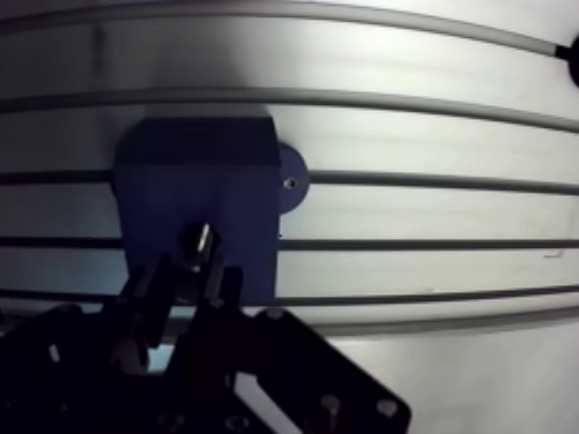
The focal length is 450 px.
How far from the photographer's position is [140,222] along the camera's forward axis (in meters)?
0.20

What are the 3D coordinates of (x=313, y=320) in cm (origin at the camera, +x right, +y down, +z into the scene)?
(1.9, 7.9, 33.4)

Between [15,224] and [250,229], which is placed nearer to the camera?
[250,229]

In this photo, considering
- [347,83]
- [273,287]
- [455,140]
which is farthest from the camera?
[455,140]

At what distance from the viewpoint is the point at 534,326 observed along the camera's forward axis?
353 millimetres

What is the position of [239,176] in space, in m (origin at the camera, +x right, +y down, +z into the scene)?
(-0.021, -0.018, 0.191)

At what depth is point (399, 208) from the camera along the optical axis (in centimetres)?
28.8

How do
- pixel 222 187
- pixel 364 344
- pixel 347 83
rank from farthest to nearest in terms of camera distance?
pixel 364 344 > pixel 347 83 > pixel 222 187

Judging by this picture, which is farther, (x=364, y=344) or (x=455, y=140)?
(x=364, y=344)

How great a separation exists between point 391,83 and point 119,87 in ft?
0.51

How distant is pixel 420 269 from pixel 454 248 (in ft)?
0.10

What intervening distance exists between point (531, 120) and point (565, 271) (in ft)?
0.51

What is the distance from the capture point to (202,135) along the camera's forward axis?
8.62 inches

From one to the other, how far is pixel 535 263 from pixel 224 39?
0.960 ft

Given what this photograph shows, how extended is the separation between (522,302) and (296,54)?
286mm

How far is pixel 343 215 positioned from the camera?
11.29 inches

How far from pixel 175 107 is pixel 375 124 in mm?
117

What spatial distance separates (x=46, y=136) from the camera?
0.24 meters

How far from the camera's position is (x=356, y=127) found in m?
0.26

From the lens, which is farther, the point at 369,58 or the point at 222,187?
the point at 369,58

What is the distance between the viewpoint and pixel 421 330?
34.1 cm

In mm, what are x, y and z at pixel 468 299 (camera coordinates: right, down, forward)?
(148, 67, 339)

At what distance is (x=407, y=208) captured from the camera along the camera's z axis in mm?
288
